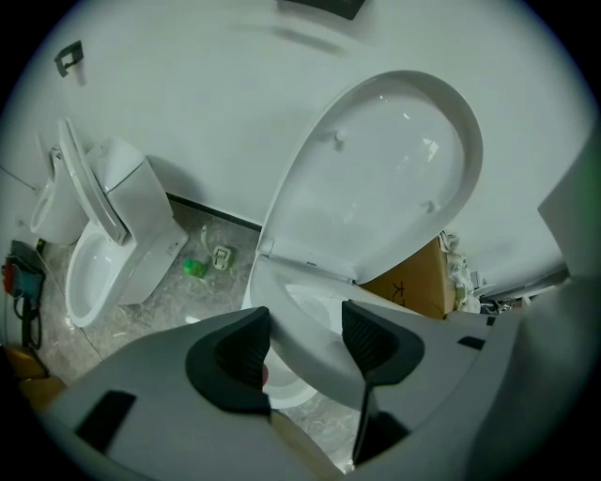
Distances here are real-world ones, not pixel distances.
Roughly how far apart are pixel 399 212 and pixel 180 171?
0.89 metres

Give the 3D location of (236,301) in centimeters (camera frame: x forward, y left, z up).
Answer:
(72.0, 37.2, -35.3)

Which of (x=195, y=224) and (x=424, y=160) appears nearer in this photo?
(x=424, y=160)

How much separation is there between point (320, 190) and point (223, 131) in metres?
0.39

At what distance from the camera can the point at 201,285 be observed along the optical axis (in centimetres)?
68.4

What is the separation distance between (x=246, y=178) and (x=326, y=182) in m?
0.41

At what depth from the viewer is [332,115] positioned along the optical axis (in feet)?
0.52

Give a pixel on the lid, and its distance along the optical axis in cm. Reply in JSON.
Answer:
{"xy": [376, 179], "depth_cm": 23.5}

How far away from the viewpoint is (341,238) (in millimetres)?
379

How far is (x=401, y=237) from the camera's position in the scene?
1.077ft

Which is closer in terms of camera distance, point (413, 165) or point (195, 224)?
point (413, 165)

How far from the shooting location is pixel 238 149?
41.2cm

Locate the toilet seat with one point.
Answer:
(315,362)

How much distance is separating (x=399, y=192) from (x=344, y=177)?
0.387 ft

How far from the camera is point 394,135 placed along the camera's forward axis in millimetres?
168

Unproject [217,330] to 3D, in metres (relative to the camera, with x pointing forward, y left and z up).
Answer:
(0.052, 0.038, -0.041)

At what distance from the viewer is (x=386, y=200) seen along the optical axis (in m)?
0.26

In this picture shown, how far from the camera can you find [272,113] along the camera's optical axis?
0.976 ft

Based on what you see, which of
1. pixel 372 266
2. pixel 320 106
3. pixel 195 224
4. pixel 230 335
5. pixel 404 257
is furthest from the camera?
pixel 195 224
